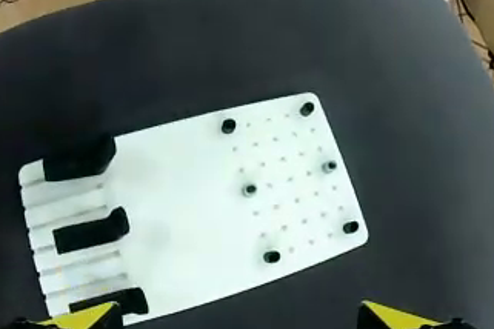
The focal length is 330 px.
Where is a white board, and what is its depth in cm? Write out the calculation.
Position in the image: (200, 235)
Opposite edges: (165, 125), (216, 299)
Apparent size = sqrt((216 - 165)**2 + (299 - 125)**2) = 181 px
Physical size ~ 15.6 cm
Depth = focal length * physical size / apparent size = 330 * 15.6 / 181 = 28.4 cm
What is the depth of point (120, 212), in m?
0.22
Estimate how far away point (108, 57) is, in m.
0.29
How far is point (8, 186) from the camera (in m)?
0.24
